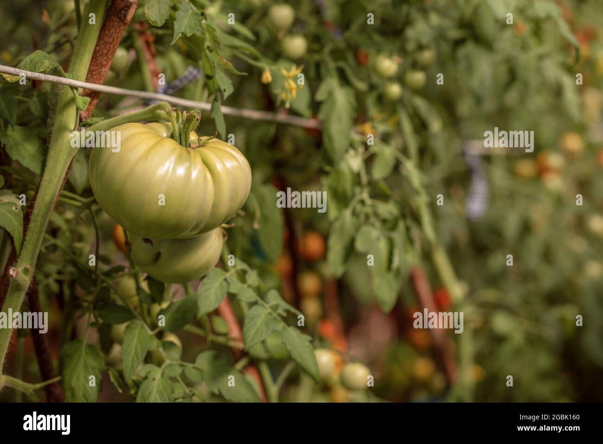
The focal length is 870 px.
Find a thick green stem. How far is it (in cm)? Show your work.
Pixel: (134, 117)
Edges: (86, 130), (170, 107)
Size in the image = √((170 − 86)² + (130 − 107)²) = 87 px
Actual size ≈ 5.8 cm
Depth = focal length × actual size / size in the image = 870 × 5.8 / 87 = 58.0 cm
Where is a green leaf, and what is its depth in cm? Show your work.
Pixel: (336, 116)
Edges: (334, 78), (337, 162)
Size in the image = √((337 − 334)² + (162 − 78)²) = 84 px
Actual size ≈ 7.7 cm
Depth = focal length × actual size / size in the image = 870 × 7.7 / 84 = 79.8 cm
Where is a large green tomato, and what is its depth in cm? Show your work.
Pixel: (168, 184)
Edges: (89, 174), (248, 192)
Size in the image = √((248 − 89)² + (192 − 174)²) = 160 px
Actual size ≈ 10.2 cm
Depth = focal length × actual size / size in the image = 870 × 10.2 / 160 = 55.5 cm
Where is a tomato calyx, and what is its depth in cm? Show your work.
Pixel: (183, 125)
Edges: (184, 112), (184, 147)
Size in the image = 147 − 112 = 35 px
Actual size ≈ 2.3 cm
Depth = focal length × actual size / size in the image = 870 × 2.3 / 35 = 57.2 cm
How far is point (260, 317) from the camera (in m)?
0.651
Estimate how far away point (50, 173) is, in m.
0.590
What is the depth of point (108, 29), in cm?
61.1
